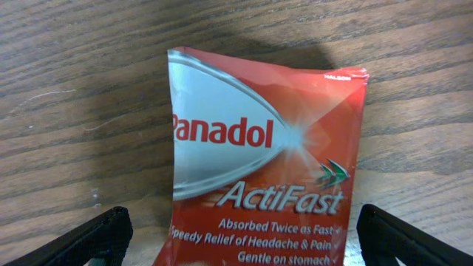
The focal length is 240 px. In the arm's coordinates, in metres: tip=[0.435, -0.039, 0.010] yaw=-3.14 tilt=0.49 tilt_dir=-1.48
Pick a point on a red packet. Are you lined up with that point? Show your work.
Red packet: pixel (267, 117)
Spot straight below the gripper: (235, 218)
Offset right in the image ≈ 0.010 m
Offset up in the image ≈ 0.038 m
Image right, in the arm's axes = (cos(yaw), sin(yaw)) = (cos(-3.14), sin(-3.14)) = (-1.000, -0.002)
Image up, in the arm's axes = (-sin(yaw), cos(yaw)) = (0.002, -1.000)
Move = offset right × image right + offset up × image up = 0.010 × (-1.000, -0.002) + 0.038 × (0.002, -1.000) = (-0.010, -0.038) m
New position = tip + move = (0.435, -0.039) + (-0.010, -0.038) = (0.425, -0.077) m
Distance to move = √((-0.010)² + (-0.038)²) = 0.039 m
Lined up (within 0.02 m)? 0.039 ≥ 0.02, so no
